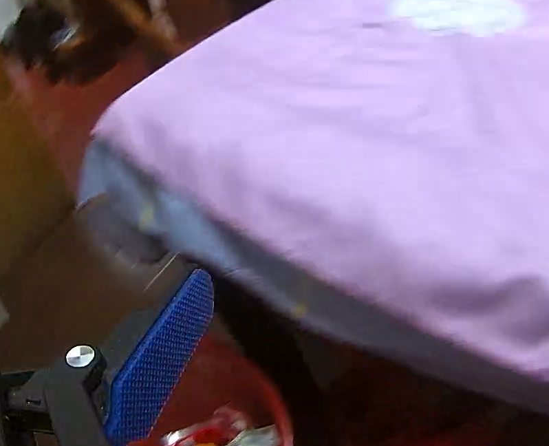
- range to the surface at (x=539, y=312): 15.9 cm
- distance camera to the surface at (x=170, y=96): 32.9 cm
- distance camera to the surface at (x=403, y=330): 19.2 cm
